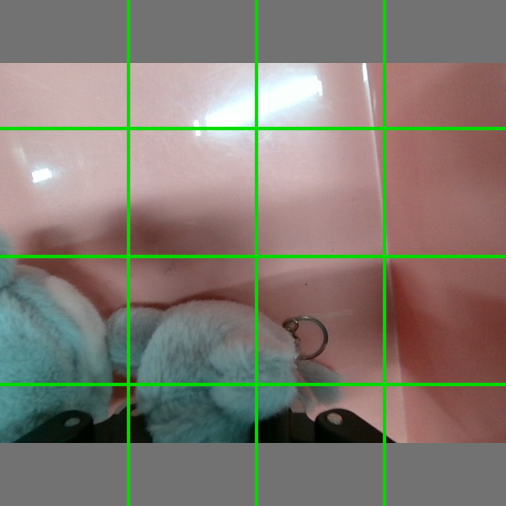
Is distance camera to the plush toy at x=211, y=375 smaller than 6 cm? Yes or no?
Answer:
No
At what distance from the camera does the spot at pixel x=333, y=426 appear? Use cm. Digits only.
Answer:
10.6
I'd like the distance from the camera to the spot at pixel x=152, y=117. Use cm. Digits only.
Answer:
15.3
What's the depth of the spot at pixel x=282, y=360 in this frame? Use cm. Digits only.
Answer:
11.6
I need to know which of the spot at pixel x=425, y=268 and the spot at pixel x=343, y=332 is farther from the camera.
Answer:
spot at pixel x=343, y=332
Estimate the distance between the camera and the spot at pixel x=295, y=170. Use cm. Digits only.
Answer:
15.8
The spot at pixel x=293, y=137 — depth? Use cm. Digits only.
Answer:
15.4
